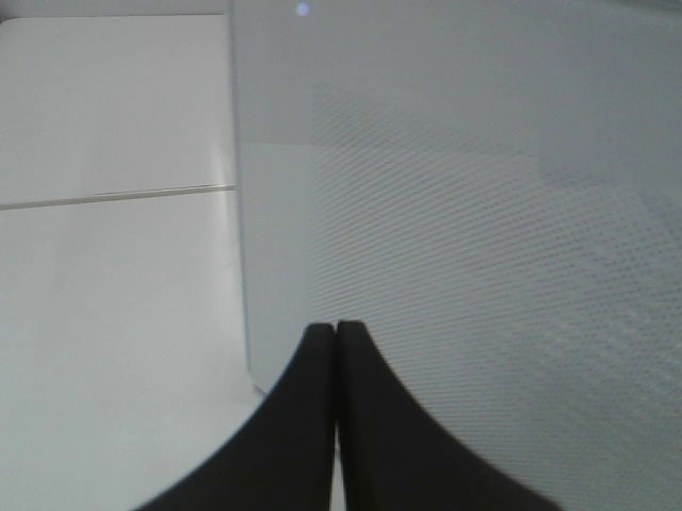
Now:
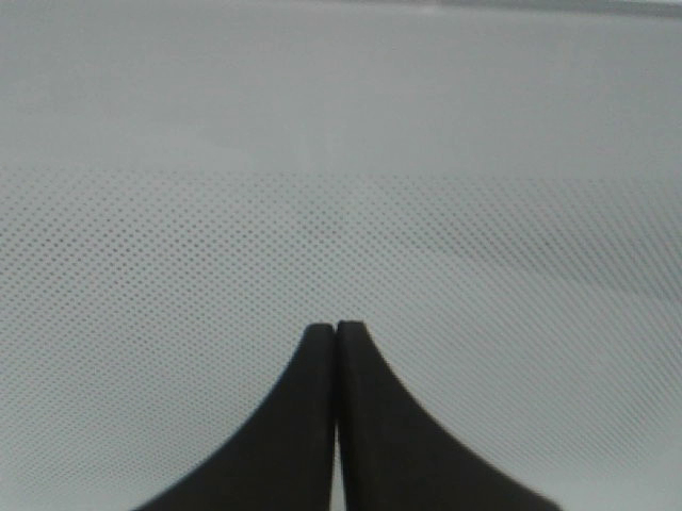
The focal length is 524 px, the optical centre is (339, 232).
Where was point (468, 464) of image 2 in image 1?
on the gripper
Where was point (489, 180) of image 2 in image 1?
out of view
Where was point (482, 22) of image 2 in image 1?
out of view
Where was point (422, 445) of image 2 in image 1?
on the gripper
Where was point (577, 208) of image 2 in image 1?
out of view
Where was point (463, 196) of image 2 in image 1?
out of view
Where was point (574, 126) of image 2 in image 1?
out of view
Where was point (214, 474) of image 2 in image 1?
on the gripper
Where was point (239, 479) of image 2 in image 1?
on the gripper
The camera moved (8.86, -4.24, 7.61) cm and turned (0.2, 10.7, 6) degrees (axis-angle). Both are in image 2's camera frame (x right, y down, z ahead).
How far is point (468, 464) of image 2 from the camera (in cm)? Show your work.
Match in image 1: it moves with the camera, so can't triangulate
Depth: about 6.7 cm
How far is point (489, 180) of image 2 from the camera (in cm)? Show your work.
Match in image 1: out of view, so can't triangulate
Depth: about 28.1 cm
